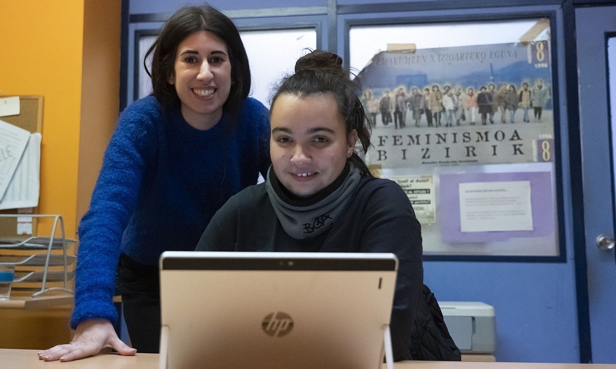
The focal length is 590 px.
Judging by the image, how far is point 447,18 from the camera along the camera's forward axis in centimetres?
272

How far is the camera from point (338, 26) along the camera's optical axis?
279 cm

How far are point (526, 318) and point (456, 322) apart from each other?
46cm

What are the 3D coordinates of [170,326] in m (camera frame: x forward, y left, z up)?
(0.67, 0.16, -0.16)

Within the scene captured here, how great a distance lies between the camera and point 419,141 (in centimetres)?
271

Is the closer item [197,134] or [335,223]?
[335,223]

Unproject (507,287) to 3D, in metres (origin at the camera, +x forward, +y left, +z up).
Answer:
(2.58, -0.86, -0.45)

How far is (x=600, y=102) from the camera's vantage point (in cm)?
263

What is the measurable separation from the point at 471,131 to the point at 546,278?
72 cm

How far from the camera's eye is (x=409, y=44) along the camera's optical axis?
2.76 meters

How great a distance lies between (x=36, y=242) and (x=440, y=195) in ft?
5.44

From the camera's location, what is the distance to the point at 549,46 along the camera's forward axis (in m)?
2.68

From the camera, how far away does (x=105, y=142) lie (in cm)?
276

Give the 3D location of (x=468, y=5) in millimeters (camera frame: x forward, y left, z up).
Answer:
(2719, -734, 819)

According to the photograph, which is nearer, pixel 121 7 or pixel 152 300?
pixel 152 300

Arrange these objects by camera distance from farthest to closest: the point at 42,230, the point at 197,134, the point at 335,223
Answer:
the point at 42,230
the point at 197,134
the point at 335,223

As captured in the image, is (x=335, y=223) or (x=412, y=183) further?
(x=412, y=183)

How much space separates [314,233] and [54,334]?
139 cm

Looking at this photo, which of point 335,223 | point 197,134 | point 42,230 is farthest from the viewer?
point 42,230

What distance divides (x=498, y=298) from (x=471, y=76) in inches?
39.4

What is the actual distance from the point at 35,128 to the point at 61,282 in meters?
0.66

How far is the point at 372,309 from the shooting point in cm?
66

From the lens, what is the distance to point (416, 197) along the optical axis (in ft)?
8.78
